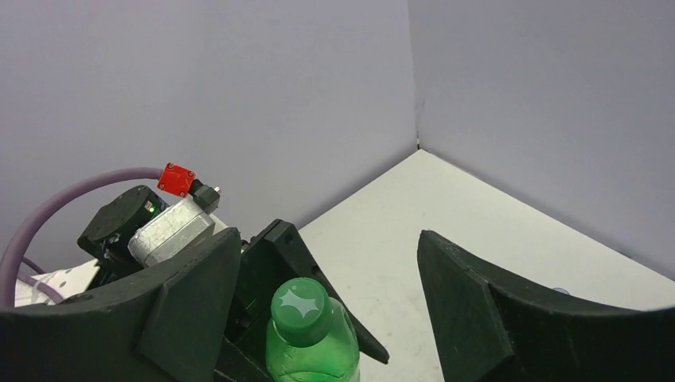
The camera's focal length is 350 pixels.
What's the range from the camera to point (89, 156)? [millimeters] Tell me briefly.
Looking through the camera, point (89, 156) is about 562 millimeters away.
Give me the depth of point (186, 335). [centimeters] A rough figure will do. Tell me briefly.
Point (186, 335) lies at roughly 9 centimeters from the camera.
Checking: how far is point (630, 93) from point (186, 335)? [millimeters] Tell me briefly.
Point (630, 93) and point (186, 335) are 695 millimeters apart.
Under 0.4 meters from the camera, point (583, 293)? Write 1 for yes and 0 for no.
0
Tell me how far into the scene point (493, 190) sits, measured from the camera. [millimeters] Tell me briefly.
In camera coordinates, point (493, 190) has a depth of 876 millimeters.
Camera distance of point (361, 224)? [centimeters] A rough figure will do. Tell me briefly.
From the viewpoint of this photo, point (361, 224) is 88 centimeters away.
